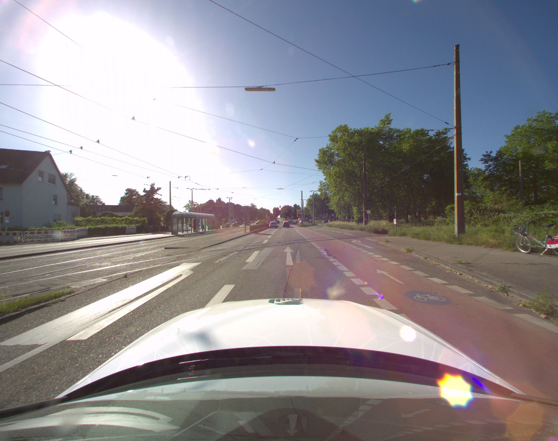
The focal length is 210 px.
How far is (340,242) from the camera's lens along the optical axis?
45.7 feet

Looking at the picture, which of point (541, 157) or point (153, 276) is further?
point (541, 157)

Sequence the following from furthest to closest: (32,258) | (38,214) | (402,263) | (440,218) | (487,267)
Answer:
(38,214) > (440,218) > (32,258) > (402,263) > (487,267)

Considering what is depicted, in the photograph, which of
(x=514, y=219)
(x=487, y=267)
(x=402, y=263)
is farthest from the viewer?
(x=514, y=219)

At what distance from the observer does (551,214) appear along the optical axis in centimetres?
1105

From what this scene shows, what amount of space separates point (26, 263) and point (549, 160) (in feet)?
184

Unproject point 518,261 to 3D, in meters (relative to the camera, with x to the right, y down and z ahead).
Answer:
(7.13, 1.26, 6.31)

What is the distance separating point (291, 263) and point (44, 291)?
6354 millimetres

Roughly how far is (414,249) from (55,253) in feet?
59.7

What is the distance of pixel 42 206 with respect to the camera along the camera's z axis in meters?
27.4

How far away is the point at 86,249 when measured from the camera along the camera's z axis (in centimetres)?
1299

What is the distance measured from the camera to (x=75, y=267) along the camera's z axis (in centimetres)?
743

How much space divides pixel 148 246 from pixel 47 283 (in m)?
8.94

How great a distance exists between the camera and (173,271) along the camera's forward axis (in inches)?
255

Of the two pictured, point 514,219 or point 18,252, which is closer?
point 18,252

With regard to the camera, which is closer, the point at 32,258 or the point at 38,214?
the point at 32,258

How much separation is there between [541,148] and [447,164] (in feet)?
48.4

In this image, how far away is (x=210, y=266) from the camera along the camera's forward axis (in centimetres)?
707

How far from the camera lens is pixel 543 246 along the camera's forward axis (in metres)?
6.79

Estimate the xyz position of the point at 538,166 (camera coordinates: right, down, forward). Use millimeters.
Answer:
(42810, -8737, 35040)

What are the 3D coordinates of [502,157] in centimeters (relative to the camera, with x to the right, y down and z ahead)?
(3854, -1065, 3662)

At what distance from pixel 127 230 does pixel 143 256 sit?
27761 mm

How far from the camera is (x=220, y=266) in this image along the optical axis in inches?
284
